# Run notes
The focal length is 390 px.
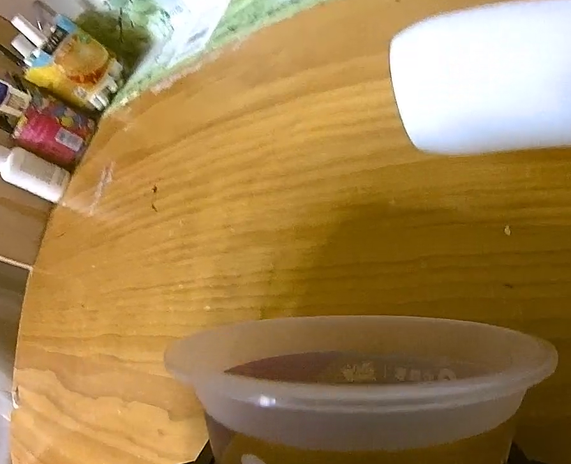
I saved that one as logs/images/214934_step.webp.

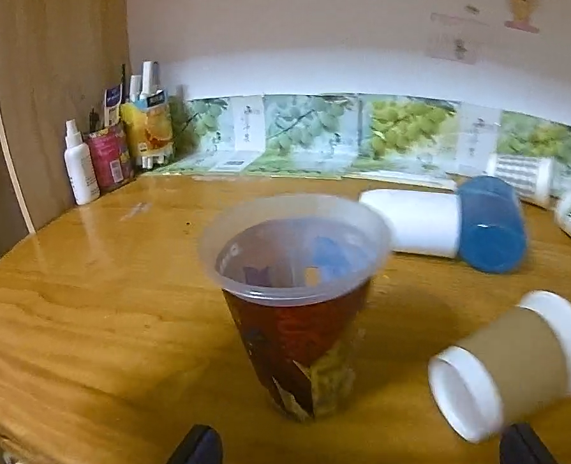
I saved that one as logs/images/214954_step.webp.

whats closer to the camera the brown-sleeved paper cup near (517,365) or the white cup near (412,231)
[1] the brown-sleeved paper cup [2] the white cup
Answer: 1
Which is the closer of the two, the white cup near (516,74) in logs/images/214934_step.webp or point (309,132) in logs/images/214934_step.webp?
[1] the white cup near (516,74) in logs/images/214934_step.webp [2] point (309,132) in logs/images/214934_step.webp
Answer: 1
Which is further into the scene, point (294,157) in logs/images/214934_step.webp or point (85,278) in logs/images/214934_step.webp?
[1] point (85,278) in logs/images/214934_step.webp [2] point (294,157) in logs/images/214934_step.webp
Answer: 1
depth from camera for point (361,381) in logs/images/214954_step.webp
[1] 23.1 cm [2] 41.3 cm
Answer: 1
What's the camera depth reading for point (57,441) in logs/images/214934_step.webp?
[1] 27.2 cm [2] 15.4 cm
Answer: 1
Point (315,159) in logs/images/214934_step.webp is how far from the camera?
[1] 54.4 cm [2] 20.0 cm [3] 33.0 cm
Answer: 2
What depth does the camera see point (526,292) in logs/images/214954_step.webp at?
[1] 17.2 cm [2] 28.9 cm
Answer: 2
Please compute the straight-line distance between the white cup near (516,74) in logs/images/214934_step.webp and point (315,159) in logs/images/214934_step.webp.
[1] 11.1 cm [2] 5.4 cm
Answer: 1
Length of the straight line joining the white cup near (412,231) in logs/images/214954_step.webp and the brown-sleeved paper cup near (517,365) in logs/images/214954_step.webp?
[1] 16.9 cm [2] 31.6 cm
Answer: 1
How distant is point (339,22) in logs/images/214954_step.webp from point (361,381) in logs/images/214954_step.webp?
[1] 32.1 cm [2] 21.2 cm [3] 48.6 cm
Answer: 3
